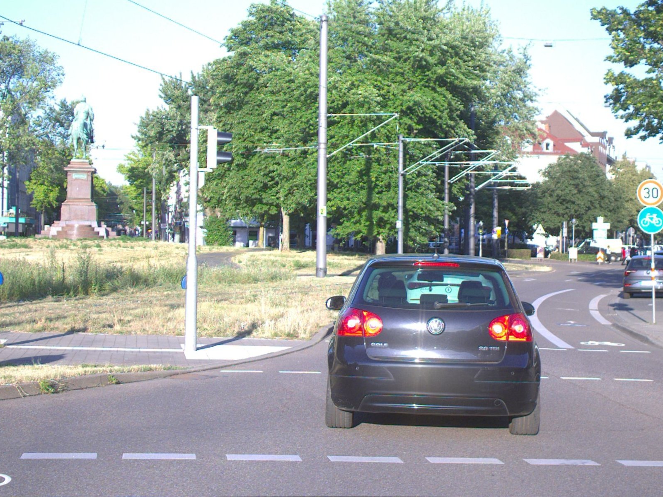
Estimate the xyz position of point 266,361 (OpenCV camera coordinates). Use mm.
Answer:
(-841, 1447, 18248)

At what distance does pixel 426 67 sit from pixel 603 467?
225 feet

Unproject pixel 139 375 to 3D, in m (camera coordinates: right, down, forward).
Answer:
(-2.08, 1.36, 15.39)

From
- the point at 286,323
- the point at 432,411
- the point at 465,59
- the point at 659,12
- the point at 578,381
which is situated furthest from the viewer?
the point at 465,59

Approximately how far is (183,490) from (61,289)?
89.2 feet

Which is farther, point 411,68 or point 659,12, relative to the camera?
point 411,68

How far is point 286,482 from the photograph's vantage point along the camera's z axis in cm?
888

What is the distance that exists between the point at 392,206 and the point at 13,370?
6416cm

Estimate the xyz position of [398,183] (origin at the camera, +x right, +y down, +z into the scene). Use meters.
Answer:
(3.72, -3.64, 79.50)

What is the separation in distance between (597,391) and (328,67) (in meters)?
61.6

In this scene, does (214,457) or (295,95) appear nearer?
(214,457)

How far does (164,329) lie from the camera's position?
23348 mm

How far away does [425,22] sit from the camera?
75.6 metres

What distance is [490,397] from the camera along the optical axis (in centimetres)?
1051

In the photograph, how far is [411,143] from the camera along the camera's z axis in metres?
77.4

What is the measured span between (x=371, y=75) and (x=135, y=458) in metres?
67.6

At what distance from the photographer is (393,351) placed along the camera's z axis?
1069 cm

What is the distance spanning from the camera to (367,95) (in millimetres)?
75161

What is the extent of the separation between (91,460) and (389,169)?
68.9 metres

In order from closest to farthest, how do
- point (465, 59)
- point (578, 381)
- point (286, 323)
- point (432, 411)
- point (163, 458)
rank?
point (163, 458) < point (432, 411) < point (578, 381) < point (286, 323) < point (465, 59)

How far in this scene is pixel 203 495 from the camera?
8.40 m

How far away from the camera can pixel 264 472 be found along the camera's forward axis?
9.24 meters

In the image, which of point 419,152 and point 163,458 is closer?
point 163,458
